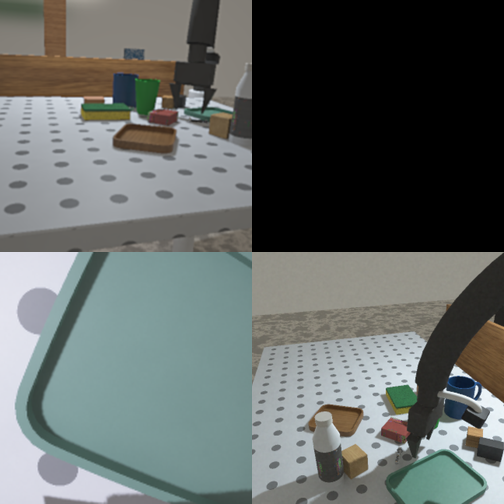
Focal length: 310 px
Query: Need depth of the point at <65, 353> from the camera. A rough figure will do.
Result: about 134mm
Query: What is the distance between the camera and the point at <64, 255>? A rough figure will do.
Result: about 126mm
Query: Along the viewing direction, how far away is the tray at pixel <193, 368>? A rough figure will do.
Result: about 138mm
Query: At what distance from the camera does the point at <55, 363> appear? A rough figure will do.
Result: about 135mm
